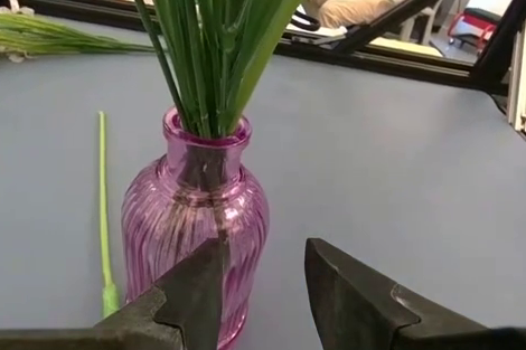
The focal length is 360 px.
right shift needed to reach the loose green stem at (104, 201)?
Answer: no
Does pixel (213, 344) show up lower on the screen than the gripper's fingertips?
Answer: yes
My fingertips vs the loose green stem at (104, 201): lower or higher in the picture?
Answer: lower
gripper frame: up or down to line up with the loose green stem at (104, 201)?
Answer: down
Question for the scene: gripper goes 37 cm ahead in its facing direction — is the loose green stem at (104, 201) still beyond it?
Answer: no
